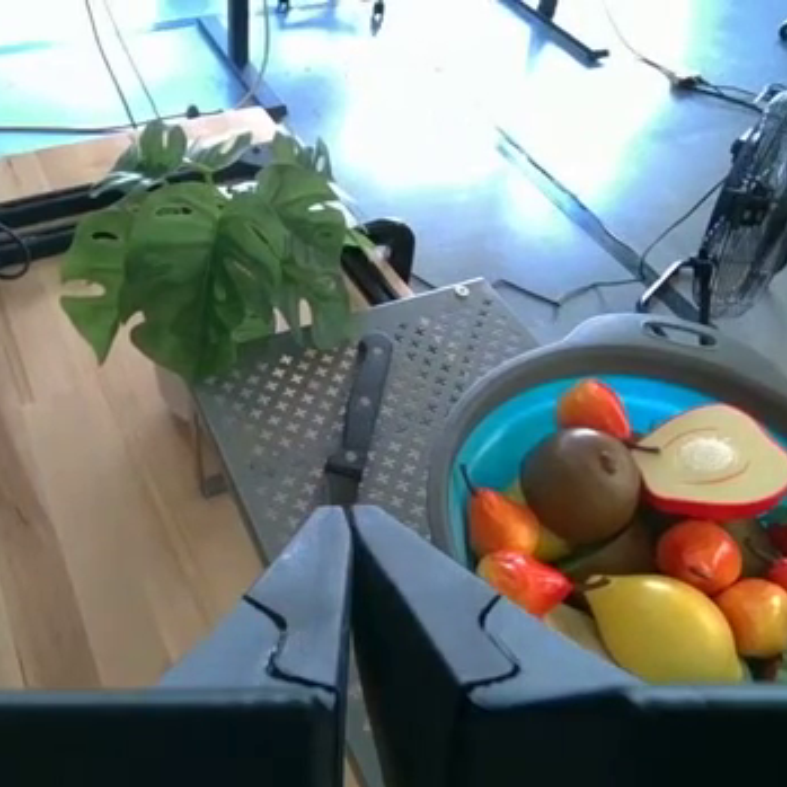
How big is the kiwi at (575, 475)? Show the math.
Real span ≈ 4.8 cm
Opposite edges: (541, 441), (624, 524)
Span in pixels = √((624 − 541)² + (524 − 441)²) = 117 px
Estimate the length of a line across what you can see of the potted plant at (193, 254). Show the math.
Real span ≈ 17.7 cm
Opposite edges: (66, 308), (336, 194)
Span in pixels = √((336 − 66)² + (308 − 194)²) = 293 px
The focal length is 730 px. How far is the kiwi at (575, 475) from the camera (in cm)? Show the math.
Distance = focal length × real span ÷ span in pixels = 730 × 4.8 ÷ 117 = 29.9 cm
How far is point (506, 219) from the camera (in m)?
2.183
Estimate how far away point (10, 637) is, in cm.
46.3
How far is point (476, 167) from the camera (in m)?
2.351
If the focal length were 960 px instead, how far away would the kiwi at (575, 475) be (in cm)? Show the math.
Distance = focal length × real span ÷ span in pixels = 960 × 4.8 ÷ 117 = 39.4 cm
